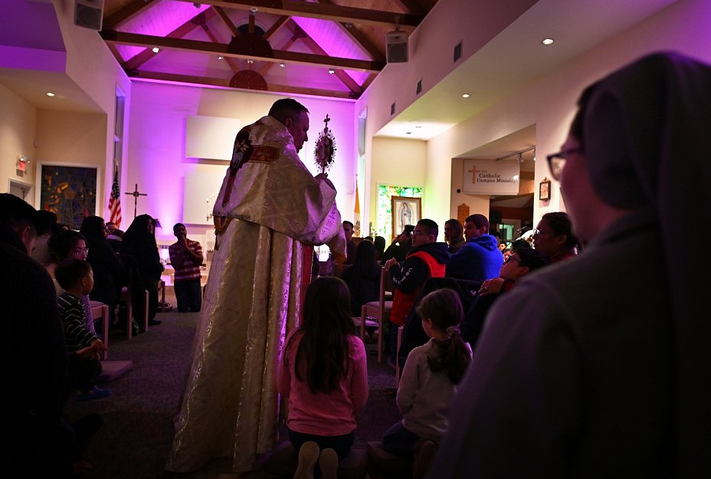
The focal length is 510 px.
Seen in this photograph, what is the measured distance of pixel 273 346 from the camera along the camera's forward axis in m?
2.57

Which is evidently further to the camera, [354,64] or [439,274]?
[354,64]

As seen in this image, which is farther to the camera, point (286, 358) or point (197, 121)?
point (197, 121)

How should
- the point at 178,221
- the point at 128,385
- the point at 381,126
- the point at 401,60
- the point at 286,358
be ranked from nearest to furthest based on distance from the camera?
1. the point at 286,358
2. the point at 128,385
3. the point at 401,60
4. the point at 381,126
5. the point at 178,221

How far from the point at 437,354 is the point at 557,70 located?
225 inches

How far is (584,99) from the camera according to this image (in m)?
0.75

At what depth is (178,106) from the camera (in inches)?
527

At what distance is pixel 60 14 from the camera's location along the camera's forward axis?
8046 millimetres

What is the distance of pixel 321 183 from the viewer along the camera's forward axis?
2.81m

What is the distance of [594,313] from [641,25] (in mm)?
6039

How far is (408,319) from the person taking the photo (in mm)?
3665

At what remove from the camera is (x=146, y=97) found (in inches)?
519

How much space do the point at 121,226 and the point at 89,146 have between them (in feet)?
8.14

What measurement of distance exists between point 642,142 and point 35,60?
380 inches

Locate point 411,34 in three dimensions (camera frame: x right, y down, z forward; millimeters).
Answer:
(1053, -3888, 9759)

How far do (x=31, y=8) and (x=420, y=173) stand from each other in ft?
26.6

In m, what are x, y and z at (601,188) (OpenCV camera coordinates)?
(0.33, -0.07, 0.69)

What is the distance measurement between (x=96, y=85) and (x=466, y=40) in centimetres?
741

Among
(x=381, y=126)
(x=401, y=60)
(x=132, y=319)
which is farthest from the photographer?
(x=381, y=126)

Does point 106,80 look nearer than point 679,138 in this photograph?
No

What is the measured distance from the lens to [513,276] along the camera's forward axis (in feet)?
9.15

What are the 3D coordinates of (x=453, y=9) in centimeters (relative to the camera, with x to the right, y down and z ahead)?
(147, -344, 771)

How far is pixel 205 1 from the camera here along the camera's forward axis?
30.0 feet
